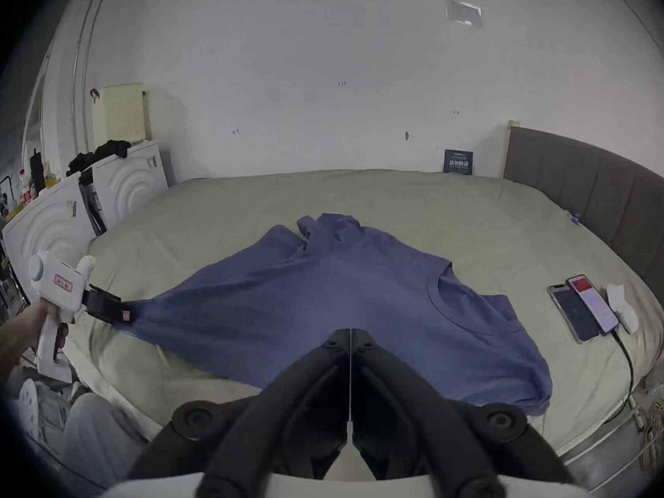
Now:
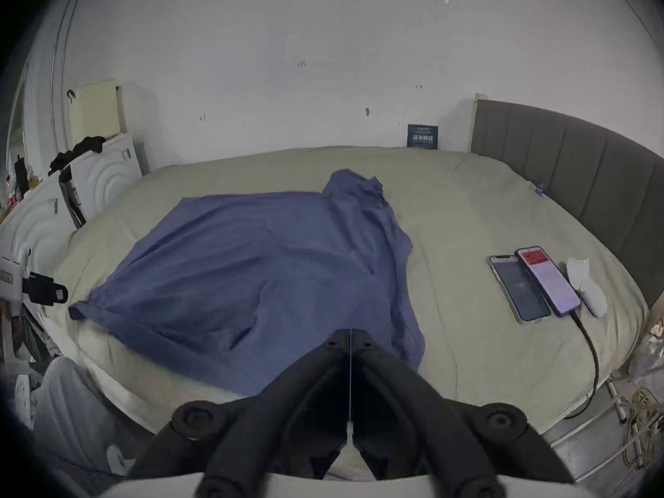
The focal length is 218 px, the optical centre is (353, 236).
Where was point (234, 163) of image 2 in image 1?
[272, 181]
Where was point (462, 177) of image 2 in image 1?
[508, 207]
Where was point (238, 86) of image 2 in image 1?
[275, 101]
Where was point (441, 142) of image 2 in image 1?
[476, 168]
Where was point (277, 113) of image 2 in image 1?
[315, 132]
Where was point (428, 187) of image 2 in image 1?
[482, 218]
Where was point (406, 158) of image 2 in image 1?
[451, 186]
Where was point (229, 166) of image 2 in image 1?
[268, 184]
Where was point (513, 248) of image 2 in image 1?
[564, 277]
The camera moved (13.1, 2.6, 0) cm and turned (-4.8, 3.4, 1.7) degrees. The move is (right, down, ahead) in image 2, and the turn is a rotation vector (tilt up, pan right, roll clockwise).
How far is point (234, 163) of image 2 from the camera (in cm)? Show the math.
In image 1: (272, 181)
Lens distortion: too large to triangulate
Estimated depth ≈ 93.9 cm
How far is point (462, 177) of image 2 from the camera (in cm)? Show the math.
In image 1: (508, 207)
Lens distortion: too large to triangulate
Estimated depth ≈ 65.0 cm
